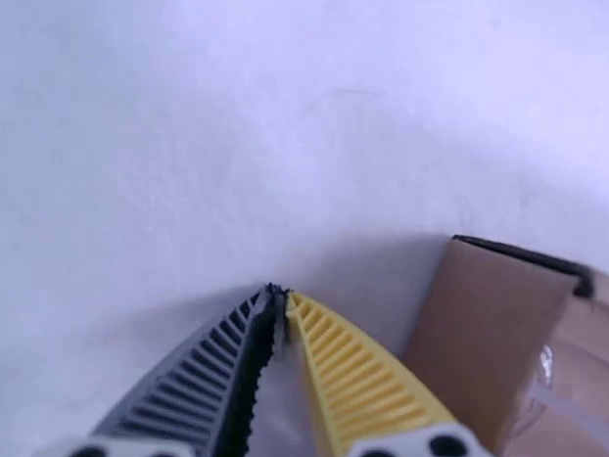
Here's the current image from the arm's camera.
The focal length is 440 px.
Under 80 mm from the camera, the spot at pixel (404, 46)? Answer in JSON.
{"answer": false}

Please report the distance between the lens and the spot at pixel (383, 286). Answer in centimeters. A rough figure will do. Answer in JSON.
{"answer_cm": 15}

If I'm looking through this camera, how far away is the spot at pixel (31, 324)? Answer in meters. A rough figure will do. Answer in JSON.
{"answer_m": 0.14}

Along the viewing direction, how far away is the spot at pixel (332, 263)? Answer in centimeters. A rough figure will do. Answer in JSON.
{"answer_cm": 15}

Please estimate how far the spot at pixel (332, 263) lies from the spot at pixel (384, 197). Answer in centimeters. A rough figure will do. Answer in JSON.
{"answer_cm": 3}

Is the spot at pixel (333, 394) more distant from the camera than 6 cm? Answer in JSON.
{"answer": true}

